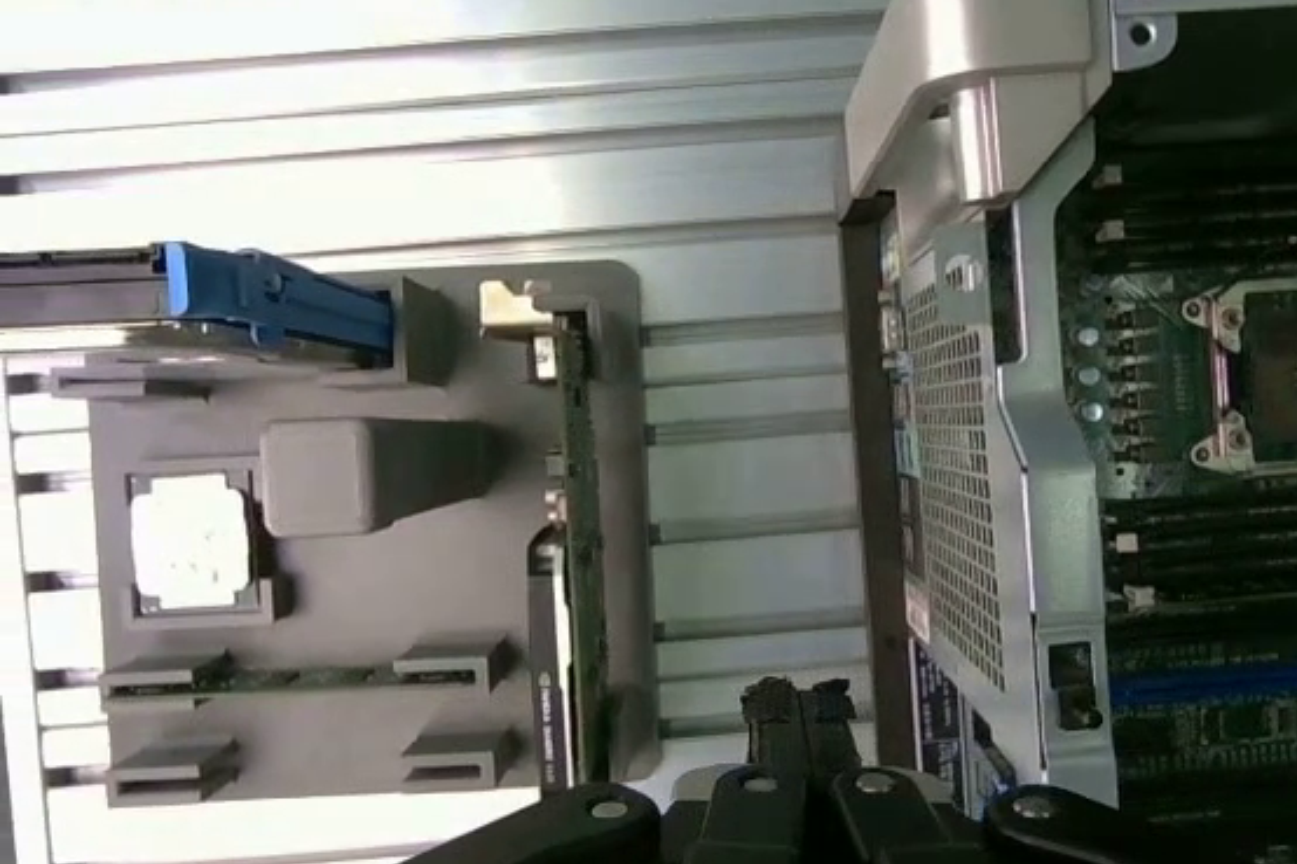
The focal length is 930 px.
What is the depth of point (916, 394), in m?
0.311
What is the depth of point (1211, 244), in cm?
35.2
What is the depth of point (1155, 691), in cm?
35.5
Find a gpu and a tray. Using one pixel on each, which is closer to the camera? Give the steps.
Gpu: at (577, 542), depth ≈ 29.6 cm
Tray: at (352, 460), depth ≈ 22.4 cm
Comparison: 22.4 < 29.6
Closer: tray
